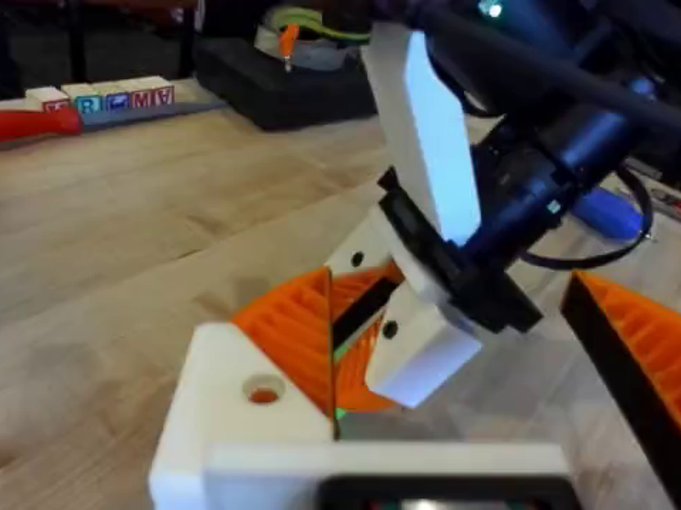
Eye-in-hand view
Question: Point x=318, y=384: less than 5 cm from camera?
Answer: Nope.

Question: Estimate how far from the lens the screwdriver located at x=606, y=213 is. [centimeters] No need to be exact. Digits only.
Answer: 62

Question: Can you estimate how far the screwdriver located at x=606, y=213 is from point x=440, y=373, in centimeters? No need to be exact. Digits only.
Answer: 47

Question: How far off is point x=220, y=278 from whoever took this picture, in centimeters? No need to be exact. Digits only.
Answer: 41

Question: Point x=285, y=225 vs point x=281, y=469: is the first one farther from the camera?
Answer: Yep.

